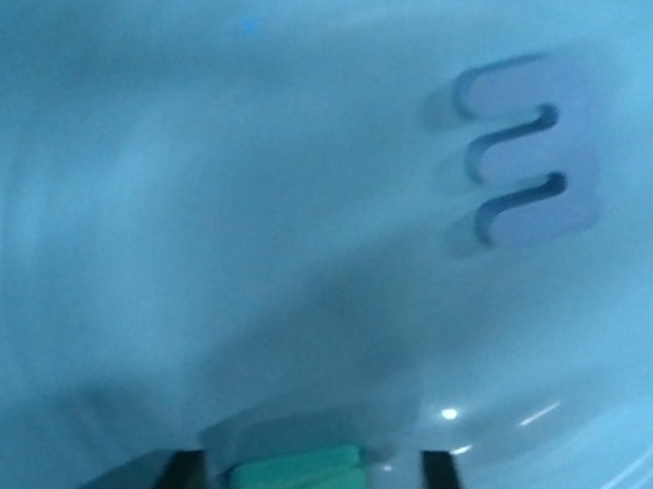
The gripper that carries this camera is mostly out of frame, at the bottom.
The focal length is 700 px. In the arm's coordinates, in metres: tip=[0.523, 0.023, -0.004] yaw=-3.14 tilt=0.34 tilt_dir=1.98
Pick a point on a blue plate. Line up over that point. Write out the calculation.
Blue plate: pixel (175, 192)
Going straight down, the gripper lands at: (311, 487)
Offset right in the image ~ -0.022 m
Offset up in the image ~ 0.076 m
Image right, in the arm's axes = (cos(yaw), sin(yaw)) = (cos(-3.14), sin(-3.14)) = (-1.000, -0.002)
Image up, in the arm's axes = (-sin(yaw), cos(yaw)) = (0.002, -1.000)
Move = offset right * image right + offset up * image up = -0.022 * (-1.000, -0.002) + 0.076 * (0.002, -1.000) = (0.022, -0.076) m
New position = tip + move = (0.523, 0.023) + (0.022, -0.076) = (0.545, -0.053) m
Distance to move = sqrt(0.022**2 + (-0.076)**2) = 0.079 m
Lined up before the move (within 0.02 m)? 0.079 >= 0.02, so no
